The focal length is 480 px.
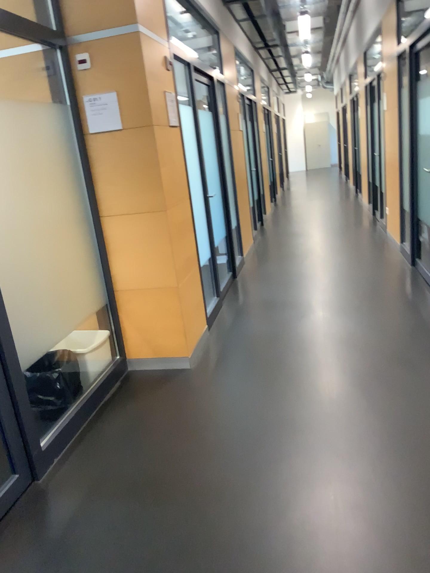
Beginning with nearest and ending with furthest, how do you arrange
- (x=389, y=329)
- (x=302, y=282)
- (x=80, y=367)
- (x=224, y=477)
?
(x=224, y=477)
(x=80, y=367)
(x=389, y=329)
(x=302, y=282)

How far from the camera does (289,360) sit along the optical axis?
10.4ft

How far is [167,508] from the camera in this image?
77.8 inches

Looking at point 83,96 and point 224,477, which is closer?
point 224,477

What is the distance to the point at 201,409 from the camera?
2705 millimetres

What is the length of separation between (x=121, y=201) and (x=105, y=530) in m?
1.84

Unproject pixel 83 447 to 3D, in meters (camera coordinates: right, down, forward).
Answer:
(-0.69, 0.84, 2.46)

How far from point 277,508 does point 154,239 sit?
5.63 ft

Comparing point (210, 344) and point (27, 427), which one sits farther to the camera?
point (210, 344)

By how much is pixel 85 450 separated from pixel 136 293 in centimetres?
106

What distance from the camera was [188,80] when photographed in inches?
145

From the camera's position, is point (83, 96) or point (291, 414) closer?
point (291, 414)

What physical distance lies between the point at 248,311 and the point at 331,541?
2562mm

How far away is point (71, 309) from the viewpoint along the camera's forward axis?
275 centimetres

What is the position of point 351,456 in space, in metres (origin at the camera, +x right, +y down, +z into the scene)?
(0.62, 0.78, 2.16)

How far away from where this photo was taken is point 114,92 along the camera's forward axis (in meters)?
2.78

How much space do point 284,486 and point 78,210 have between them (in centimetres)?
204

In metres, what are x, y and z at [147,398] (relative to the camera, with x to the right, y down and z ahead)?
(-0.41, 0.69, 2.90)

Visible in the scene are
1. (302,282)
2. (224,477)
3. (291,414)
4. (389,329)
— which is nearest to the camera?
(224,477)

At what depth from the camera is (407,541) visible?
1.69 m

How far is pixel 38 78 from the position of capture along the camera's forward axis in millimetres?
2846

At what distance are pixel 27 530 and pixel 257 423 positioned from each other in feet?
3.85

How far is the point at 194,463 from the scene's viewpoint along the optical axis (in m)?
2.24
